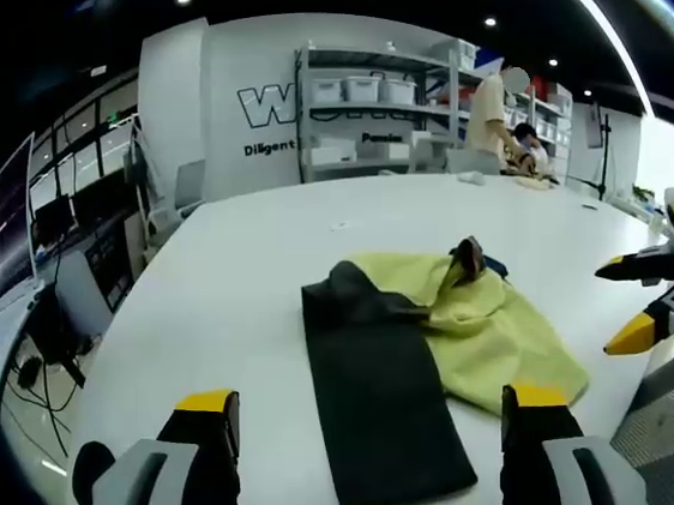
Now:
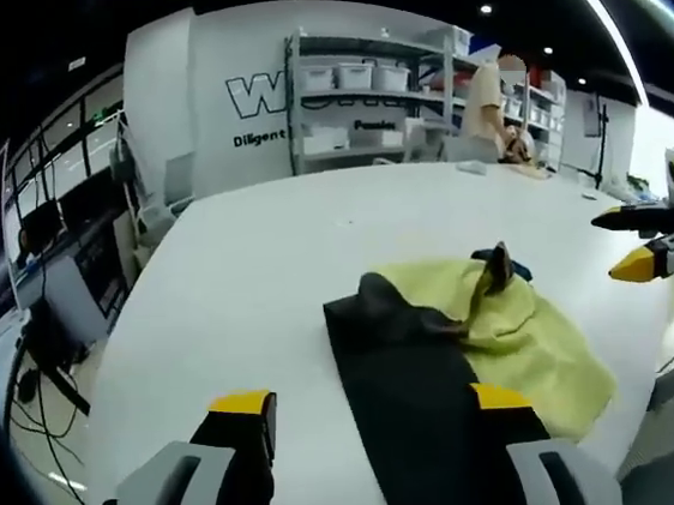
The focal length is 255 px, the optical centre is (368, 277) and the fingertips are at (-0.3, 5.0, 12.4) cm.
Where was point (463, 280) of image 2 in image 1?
[434, 271]
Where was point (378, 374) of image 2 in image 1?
[342, 350]
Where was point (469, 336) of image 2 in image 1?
[430, 318]
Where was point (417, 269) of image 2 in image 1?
[391, 260]
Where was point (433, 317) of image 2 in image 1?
[397, 300]
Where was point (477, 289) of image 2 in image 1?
[446, 279]
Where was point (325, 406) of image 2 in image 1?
[291, 377]
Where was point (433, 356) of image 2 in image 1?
[394, 336]
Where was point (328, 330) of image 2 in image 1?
[303, 310]
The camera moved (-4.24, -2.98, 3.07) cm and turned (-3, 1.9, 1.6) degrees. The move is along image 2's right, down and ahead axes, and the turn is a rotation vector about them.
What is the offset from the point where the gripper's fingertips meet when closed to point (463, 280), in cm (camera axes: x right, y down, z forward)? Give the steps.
In image 1: (434, 271)
Lens distortion: too large to triangulate
Depth by eye: about 30.2 cm
Right of the camera: about 11.8 cm
Down from the camera: about 0.3 cm
From the fingertips = (right, down, depth) - fingertips = (11.8, 0.3, 30.2) - (-0.3, 5.0, 12.4) = (12.1, -4.7, 17.8) cm
Between the fingers? no
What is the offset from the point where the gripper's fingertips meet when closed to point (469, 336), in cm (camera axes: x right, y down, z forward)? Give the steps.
In image 1: (430, 318)
Lens distortion: too large to triangulate
Depth by eye: about 24.2 cm
Right of the camera: about 10.3 cm
Down from the camera: about 6.1 cm
From the fingertips = (right, down, depth) - fingertips = (10.3, 6.1, 24.2) - (-0.3, 5.0, 12.4) = (10.6, 1.1, 11.8) cm
Between the fingers? no
